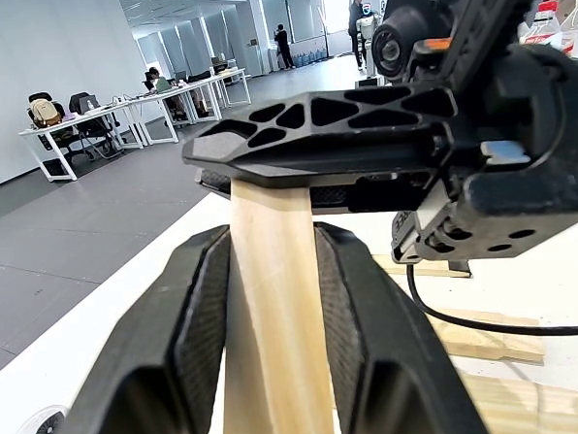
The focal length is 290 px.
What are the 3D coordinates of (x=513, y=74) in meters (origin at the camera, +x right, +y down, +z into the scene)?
(0.069, -0.044, 0.091)

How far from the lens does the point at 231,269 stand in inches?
3.49

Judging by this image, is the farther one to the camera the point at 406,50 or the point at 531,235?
the point at 406,50

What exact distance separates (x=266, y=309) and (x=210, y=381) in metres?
0.023

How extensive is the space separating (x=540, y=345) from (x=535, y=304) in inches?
2.14

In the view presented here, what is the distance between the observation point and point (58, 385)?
1.118 feet

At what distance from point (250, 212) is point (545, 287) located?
14.32 inches

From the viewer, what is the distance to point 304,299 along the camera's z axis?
3.39 inches

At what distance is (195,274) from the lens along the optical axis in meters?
0.069

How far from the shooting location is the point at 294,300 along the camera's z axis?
0.281 feet

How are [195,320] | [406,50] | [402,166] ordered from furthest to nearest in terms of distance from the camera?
[406,50], [402,166], [195,320]

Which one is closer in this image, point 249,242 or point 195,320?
point 195,320

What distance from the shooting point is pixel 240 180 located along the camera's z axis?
99 millimetres

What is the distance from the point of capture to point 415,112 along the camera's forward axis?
0.315ft

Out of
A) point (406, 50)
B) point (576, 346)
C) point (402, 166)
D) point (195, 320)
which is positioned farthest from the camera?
point (576, 346)

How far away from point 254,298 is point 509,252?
94mm

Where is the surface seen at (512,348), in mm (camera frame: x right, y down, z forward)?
(197, 116, 257)

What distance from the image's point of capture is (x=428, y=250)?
114 mm

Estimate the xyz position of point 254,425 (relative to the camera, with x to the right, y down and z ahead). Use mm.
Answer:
(-9, 54, 76)

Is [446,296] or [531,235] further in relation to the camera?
[446,296]

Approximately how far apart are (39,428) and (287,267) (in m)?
0.390

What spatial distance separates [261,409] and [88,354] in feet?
1.337

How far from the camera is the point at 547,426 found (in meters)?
0.200
